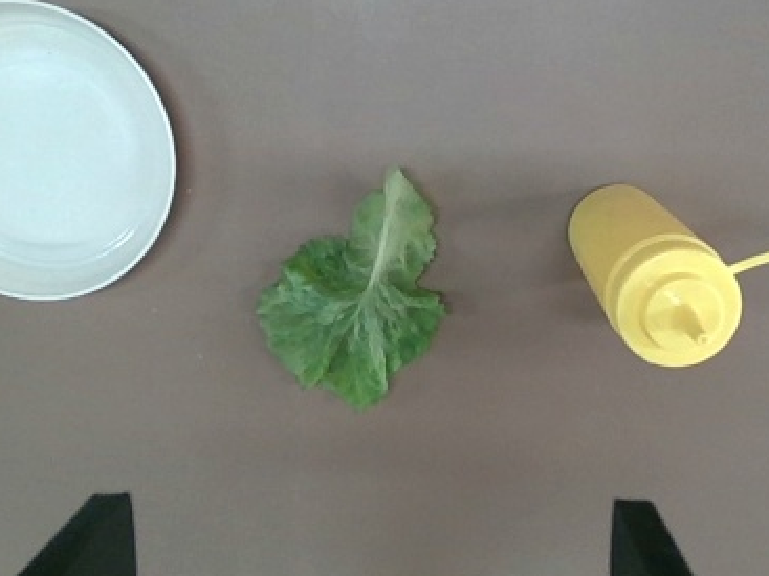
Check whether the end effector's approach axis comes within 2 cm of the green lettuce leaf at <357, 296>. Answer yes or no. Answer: No
